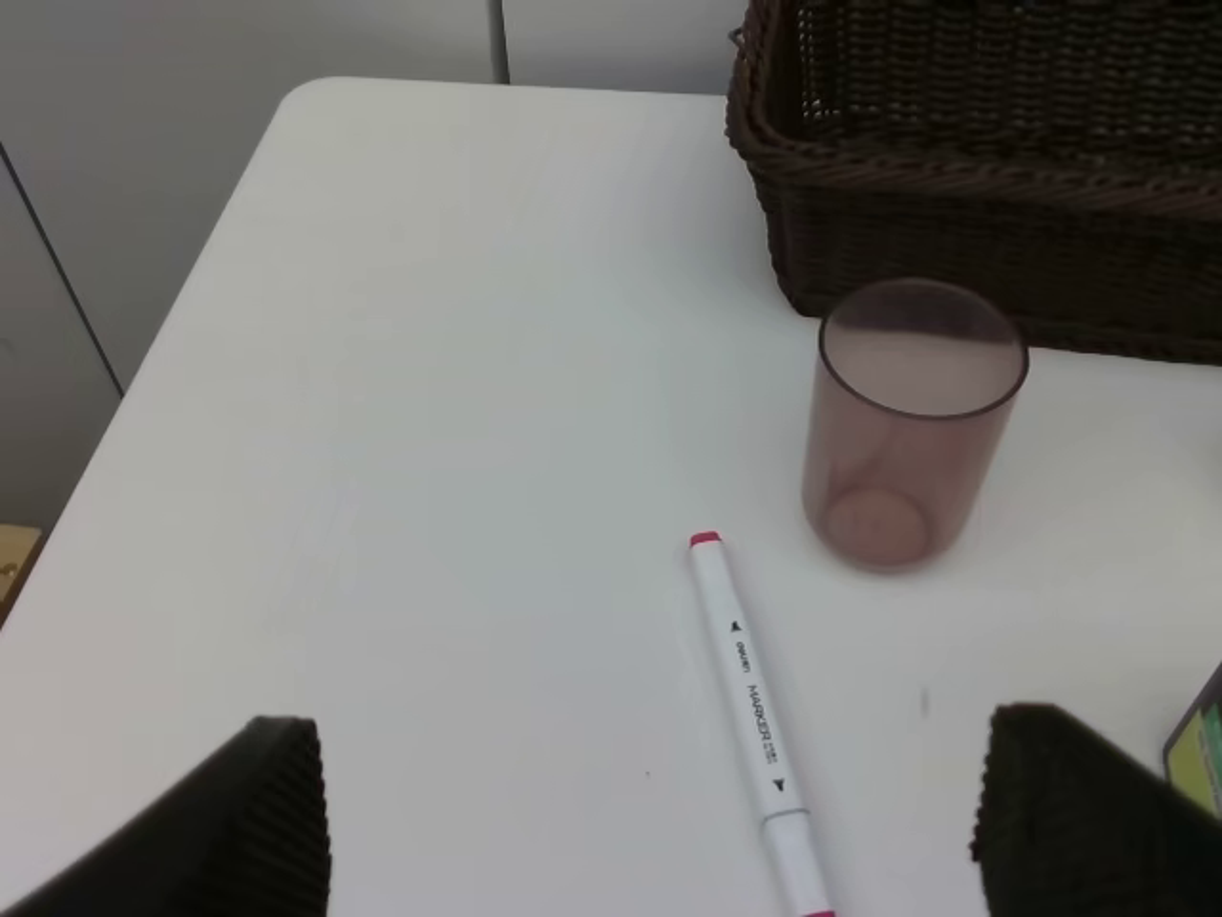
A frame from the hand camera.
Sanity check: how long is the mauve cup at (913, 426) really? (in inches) That's around 4 inches.
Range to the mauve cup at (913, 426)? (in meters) The depth is 0.34 meters.
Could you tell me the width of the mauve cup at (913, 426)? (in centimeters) 6 centimeters, roughly.
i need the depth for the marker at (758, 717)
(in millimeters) Approximately 359 millimeters.
